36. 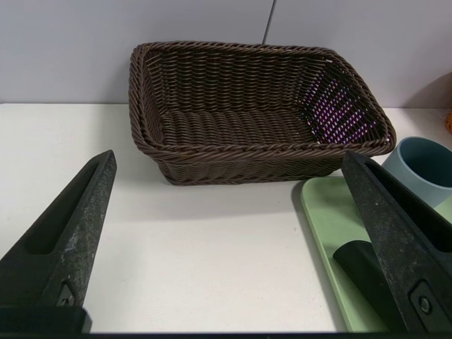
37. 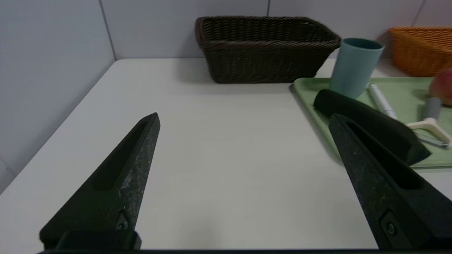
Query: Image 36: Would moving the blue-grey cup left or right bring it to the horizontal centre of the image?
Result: left
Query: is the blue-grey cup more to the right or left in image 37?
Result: right
